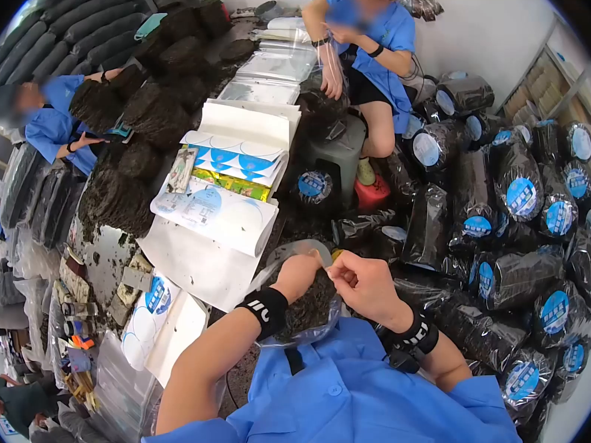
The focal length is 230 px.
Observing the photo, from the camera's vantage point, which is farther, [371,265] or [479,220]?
[479,220]

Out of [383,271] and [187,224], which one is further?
[187,224]

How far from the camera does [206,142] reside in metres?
0.742

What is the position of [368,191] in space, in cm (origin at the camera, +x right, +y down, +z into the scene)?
(42.7, -17.7, 128.3)

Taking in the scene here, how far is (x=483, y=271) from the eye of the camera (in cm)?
61.5

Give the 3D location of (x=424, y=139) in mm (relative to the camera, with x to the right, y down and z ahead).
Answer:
(590, -380, 879)

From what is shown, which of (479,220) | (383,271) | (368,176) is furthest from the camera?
(368,176)

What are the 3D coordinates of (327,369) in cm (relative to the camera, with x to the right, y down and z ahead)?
(5.2, 23.2, 30.5)

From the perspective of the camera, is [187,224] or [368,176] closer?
[187,224]

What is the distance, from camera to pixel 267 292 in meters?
0.371

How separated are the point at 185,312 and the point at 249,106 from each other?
2.669 ft

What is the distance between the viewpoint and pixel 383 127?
84.0 cm

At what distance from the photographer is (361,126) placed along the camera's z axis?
1062 mm

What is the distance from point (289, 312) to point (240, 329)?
0.236m

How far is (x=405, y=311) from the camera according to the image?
290mm

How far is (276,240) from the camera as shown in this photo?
142.6 cm

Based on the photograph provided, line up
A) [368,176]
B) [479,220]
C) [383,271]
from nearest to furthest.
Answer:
[383,271] < [479,220] < [368,176]

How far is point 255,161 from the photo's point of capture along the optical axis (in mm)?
710

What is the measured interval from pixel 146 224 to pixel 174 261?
8.15 inches

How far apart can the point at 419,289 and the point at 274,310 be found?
0.836 metres

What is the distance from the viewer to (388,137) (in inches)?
32.93

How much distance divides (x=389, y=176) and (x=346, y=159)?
0.287 meters

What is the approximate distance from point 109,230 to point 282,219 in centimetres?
101.3
